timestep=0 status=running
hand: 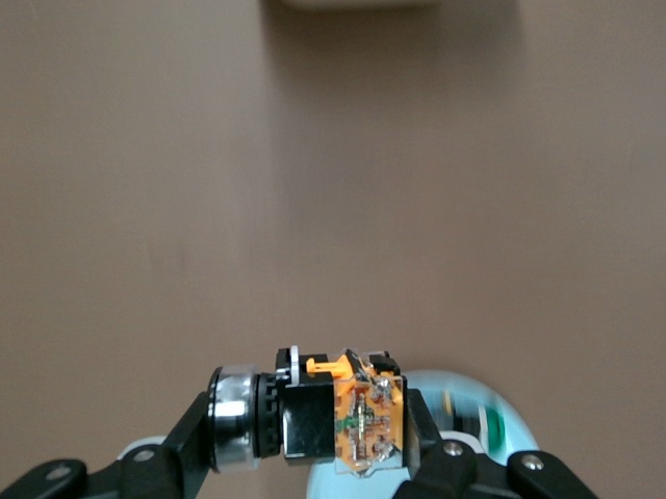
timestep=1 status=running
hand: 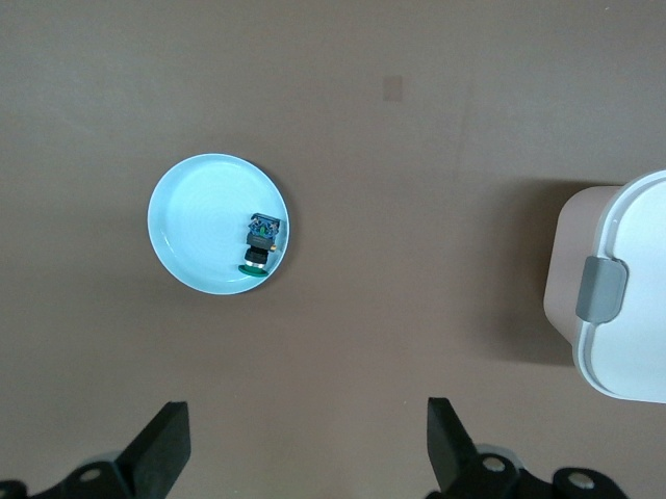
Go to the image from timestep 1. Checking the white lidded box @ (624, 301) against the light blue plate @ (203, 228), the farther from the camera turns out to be the light blue plate.
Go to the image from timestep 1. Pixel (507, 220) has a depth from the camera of 528 mm.
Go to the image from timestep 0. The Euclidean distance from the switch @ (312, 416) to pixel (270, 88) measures 317 mm.
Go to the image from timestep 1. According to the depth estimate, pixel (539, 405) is 587 mm from the camera.
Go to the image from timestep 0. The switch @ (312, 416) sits 131 mm from the camera.
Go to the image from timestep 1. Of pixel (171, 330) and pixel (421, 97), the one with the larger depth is pixel (171, 330).
